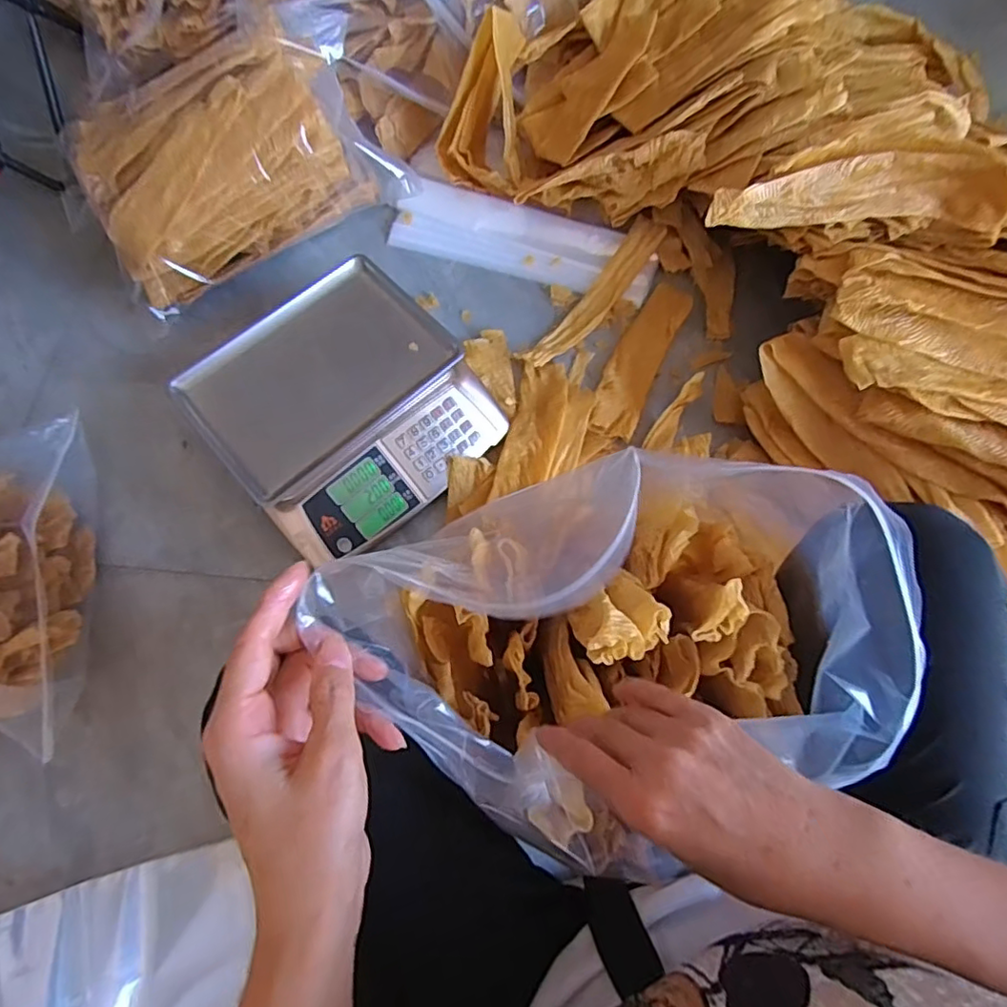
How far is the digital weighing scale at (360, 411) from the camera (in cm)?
81.1
